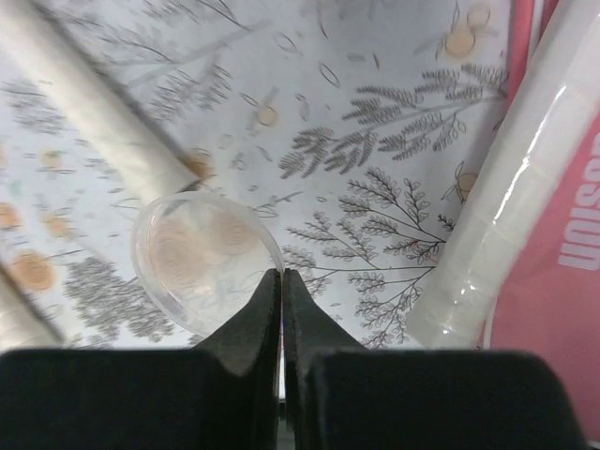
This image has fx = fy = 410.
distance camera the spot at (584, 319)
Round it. I'd say 7 in.
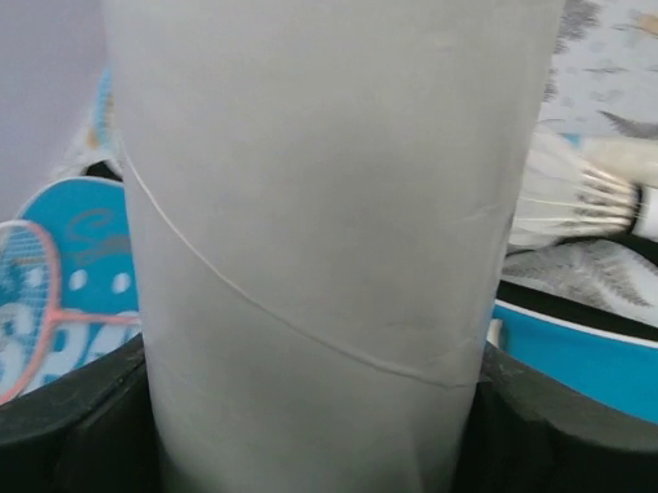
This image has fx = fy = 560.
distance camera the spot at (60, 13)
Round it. I'd say 23 in.
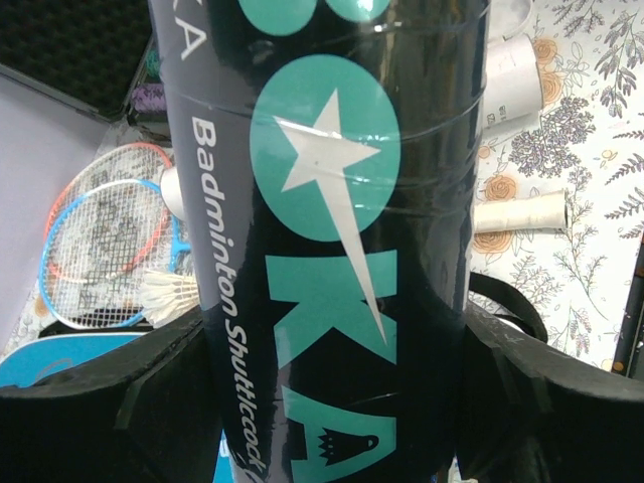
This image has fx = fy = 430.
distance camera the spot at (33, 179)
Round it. I'd say 25 in.
